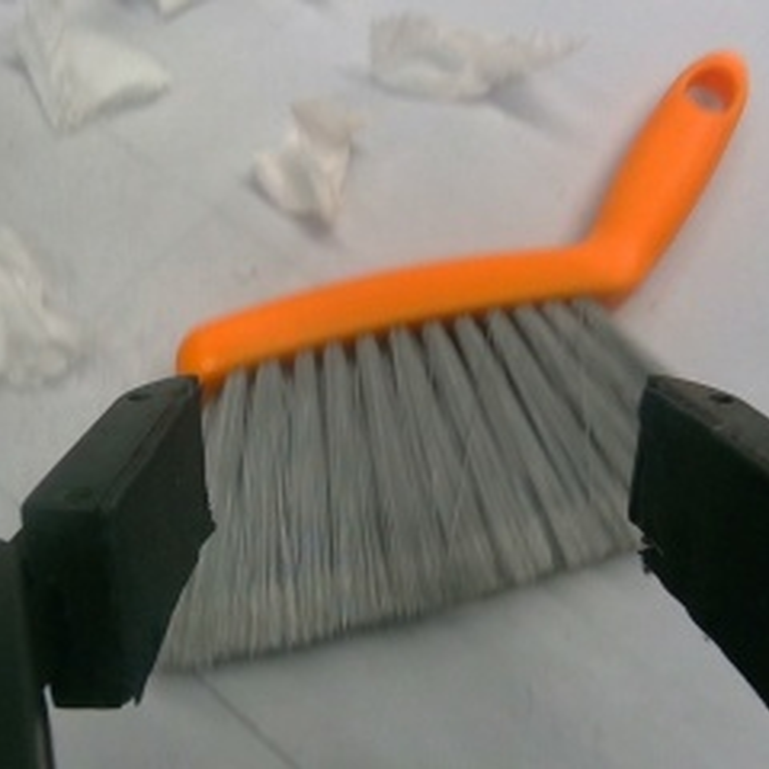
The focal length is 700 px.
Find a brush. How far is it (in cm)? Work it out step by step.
Location: (427, 389)
Edges: (403, 269), (562, 569)
Span in pixels = √((562 − 403)² + (569 − 269)²) = 340 px
True span ≈ 7.7 cm
Distance from the camera = focal length × true span ÷ span in pixels = 700 × 7.7 ÷ 340 = 15.9 cm
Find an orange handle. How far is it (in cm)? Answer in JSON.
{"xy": [597, 267], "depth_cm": 17.5}
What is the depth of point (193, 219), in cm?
19.7
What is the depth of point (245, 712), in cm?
14.2
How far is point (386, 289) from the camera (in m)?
0.17
